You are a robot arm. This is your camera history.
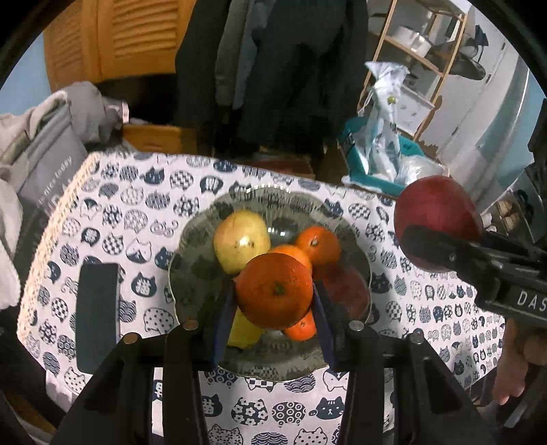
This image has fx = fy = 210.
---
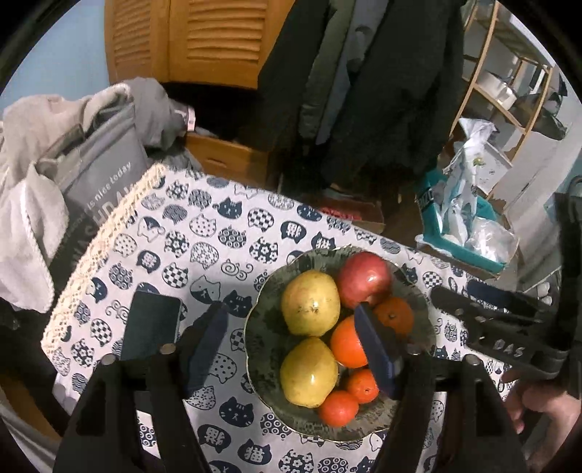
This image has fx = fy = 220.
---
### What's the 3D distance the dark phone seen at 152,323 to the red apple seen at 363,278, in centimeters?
Roughly 26.3 cm

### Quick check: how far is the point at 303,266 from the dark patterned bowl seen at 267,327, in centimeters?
Roughly 9.4 cm

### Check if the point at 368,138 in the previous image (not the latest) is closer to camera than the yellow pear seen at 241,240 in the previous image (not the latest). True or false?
False

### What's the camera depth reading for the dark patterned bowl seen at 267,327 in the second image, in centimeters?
Roughly 27.3 cm

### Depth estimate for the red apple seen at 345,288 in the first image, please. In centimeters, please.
Roughly 21.5 cm

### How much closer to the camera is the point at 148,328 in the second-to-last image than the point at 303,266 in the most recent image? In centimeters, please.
9.1 cm

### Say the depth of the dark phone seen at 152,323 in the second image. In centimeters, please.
Roughly 23.2 cm

